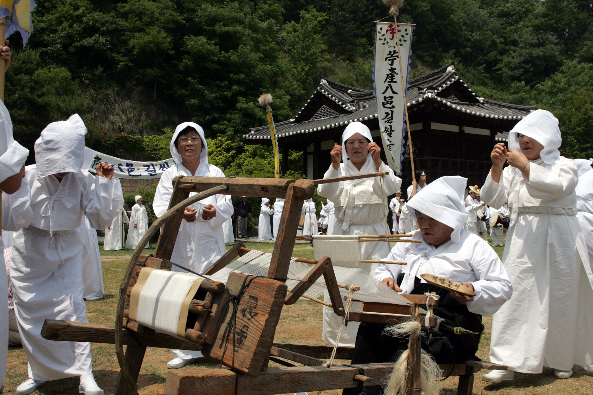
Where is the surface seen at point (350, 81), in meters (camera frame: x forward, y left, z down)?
(38.88, -4.70, -10.11)

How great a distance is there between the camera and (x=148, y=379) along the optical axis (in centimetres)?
371

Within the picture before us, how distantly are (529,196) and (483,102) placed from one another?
64.2ft

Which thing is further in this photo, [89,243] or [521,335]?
[89,243]

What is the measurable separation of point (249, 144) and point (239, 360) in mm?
24203

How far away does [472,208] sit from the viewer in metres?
15.1

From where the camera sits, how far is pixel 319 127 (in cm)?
2119

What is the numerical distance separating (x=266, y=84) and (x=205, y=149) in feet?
86.0

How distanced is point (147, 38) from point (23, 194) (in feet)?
88.9

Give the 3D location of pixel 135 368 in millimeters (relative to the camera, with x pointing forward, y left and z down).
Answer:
(2436, 875, 930)

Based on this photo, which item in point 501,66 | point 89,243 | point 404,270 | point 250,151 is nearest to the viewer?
point 404,270

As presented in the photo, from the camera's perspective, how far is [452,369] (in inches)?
102

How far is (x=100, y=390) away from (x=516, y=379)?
3.30 m

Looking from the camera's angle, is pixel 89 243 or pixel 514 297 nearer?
pixel 514 297

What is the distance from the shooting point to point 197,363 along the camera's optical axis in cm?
402

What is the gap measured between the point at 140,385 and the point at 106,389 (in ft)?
0.82

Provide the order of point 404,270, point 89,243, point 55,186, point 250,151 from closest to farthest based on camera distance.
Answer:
point 404,270 → point 55,186 → point 89,243 → point 250,151

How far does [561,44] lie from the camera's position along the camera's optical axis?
4631cm

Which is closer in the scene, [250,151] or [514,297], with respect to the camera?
[514,297]

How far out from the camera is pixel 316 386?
201 cm

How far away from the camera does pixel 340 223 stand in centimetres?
443

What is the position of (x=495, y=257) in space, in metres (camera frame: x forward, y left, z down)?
(2.71, -1.20, 0.36)

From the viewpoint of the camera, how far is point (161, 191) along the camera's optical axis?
4086mm
